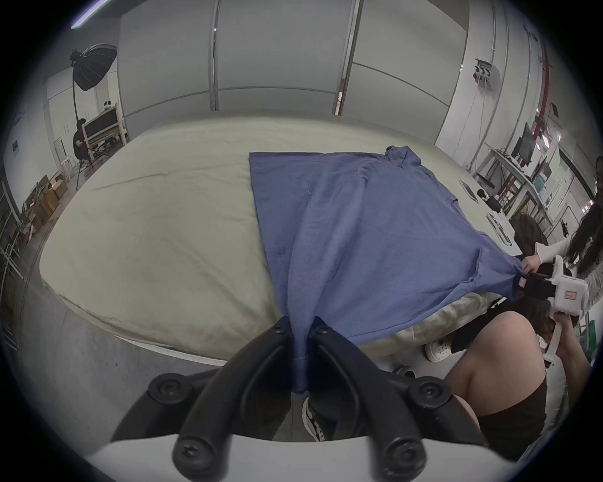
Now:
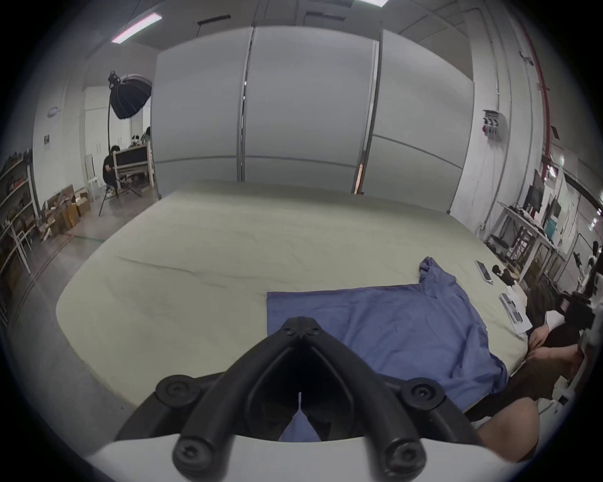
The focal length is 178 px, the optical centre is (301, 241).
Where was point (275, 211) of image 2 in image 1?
[249, 123]
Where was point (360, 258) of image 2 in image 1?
[337, 152]
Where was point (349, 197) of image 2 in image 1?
[327, 116]
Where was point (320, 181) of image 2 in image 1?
[298, 107]
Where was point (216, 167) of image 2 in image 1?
[188, 105]
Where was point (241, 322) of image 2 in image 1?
[209, 200]
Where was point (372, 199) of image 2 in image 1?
[351, 119]
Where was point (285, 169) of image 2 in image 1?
[260, 98]
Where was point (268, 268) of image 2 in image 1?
[240, 158]
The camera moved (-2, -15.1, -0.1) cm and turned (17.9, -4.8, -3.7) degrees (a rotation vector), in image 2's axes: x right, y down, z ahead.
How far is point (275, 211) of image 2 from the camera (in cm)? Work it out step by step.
Match in image 1: (249, 123)
Lens distortion: too large to triangulate
Depth ≈ 73.5 cm
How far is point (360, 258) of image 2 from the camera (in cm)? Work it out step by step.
Match in image 1: (337, 152)
Lens distortion: too large to triangulate
Depth ≈ 53.2 cm
